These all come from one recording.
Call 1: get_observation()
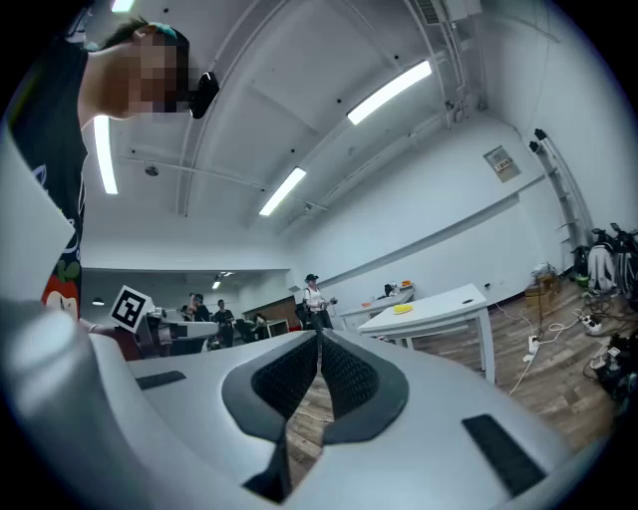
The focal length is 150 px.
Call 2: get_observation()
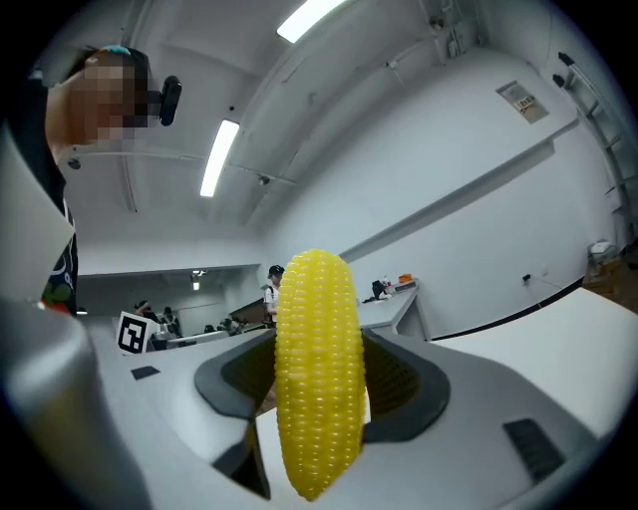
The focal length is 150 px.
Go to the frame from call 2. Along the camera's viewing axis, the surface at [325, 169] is 2.19 m out.
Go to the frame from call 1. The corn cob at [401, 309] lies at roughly 1.04 m from the camera.
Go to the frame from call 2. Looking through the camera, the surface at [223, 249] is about 2.86 m away.
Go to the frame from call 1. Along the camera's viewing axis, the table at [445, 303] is 0.79 m out.
